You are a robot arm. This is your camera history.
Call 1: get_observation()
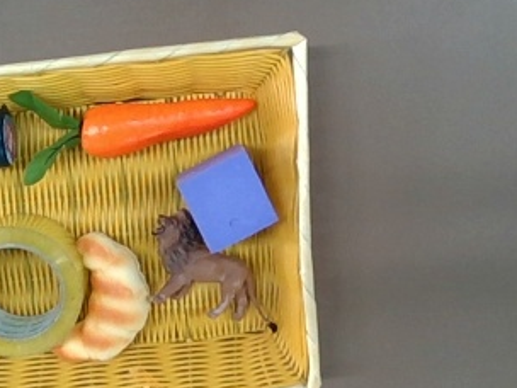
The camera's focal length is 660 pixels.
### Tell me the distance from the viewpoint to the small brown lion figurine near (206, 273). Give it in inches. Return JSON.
{"answer_in": 21}

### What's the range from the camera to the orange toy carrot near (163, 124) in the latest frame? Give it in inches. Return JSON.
{"answer_in": 21}

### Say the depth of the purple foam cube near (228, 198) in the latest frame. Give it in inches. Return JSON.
{"answer_in": 20}

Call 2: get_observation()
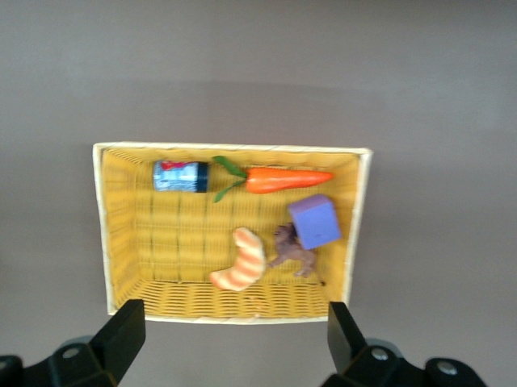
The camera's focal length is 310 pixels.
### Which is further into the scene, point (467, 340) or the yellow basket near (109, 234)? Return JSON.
{"answer": "point (467, 340)"}

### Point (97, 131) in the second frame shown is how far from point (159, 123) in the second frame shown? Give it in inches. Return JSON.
{"answer_in": 4}

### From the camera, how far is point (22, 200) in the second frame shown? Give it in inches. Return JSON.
{"answer_in": 20}

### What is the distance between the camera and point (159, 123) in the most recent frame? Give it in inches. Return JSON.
{"answer_in": 19}

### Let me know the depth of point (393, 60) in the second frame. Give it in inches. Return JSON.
{"answer_in": 19}

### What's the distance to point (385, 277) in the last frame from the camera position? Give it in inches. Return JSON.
{"answer_in": 23}

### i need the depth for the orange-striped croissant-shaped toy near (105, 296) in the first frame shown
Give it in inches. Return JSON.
{"answer_in": 21}

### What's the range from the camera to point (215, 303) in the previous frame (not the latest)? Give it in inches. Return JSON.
{"answer_in": 23}

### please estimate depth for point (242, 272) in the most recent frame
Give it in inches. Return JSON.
{"answer_in": 20}

